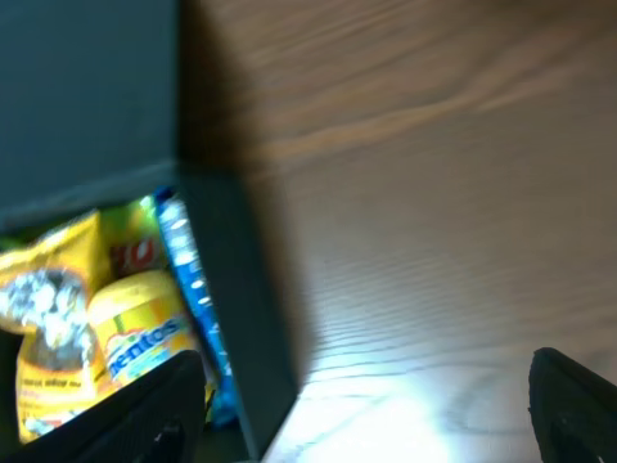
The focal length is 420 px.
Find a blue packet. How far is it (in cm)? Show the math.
Position in the image: (178, 251)
Edge pixels: (167, 193), (228, 422)
Span in pixels = sqrt((228 - 167)^2 + (422 - 193)^2) = 237 px
Actual span: about 16.3 cm
Depth = focal length * actual span / span in pixels = 420 * 16.3 / 237 = 28.9 cm
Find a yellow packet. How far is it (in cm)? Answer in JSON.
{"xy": [23, 290], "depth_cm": 27.4}
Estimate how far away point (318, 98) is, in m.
0.30
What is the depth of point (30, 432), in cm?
29.7
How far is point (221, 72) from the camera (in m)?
0.30
